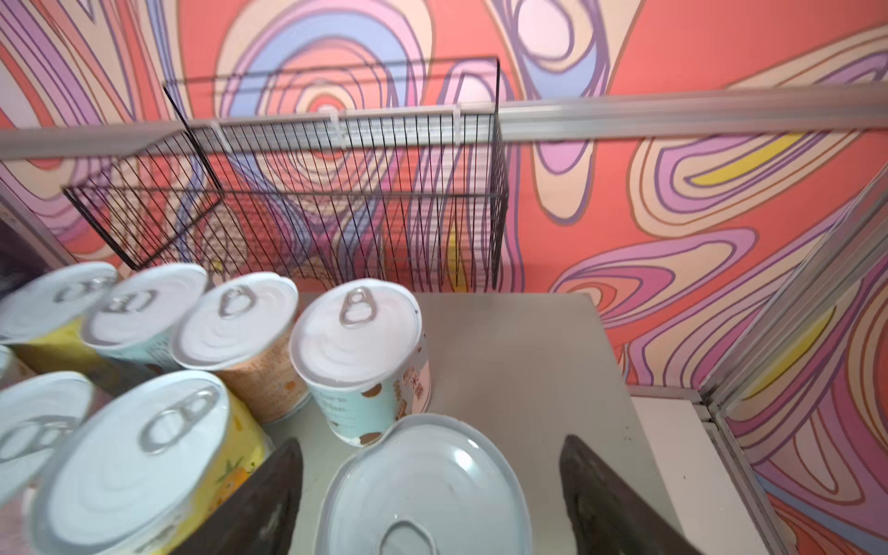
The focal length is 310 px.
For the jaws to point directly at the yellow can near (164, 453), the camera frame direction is down.
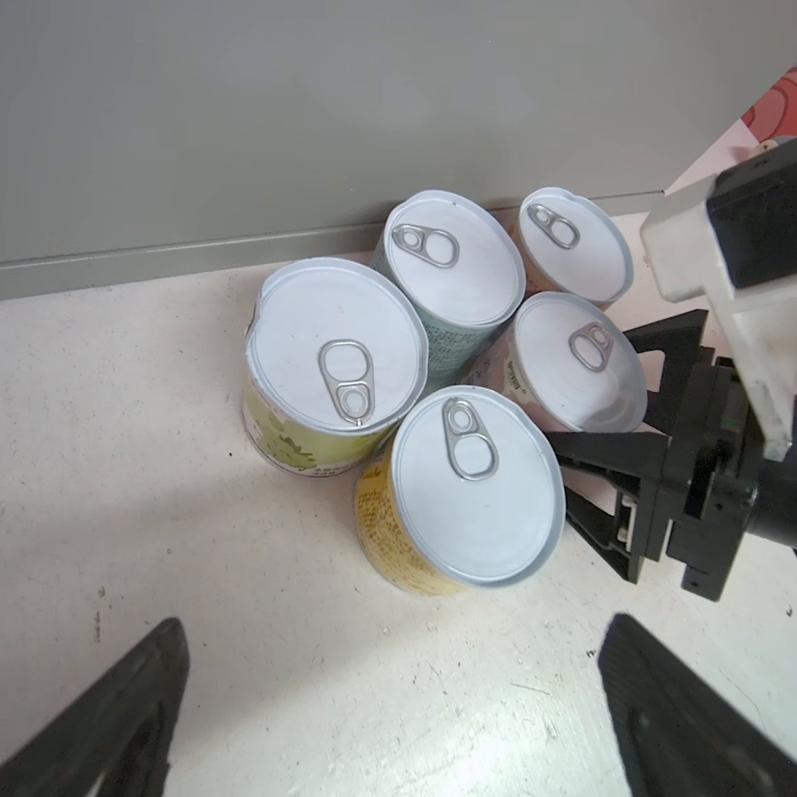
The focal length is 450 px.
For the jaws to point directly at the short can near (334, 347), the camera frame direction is up.
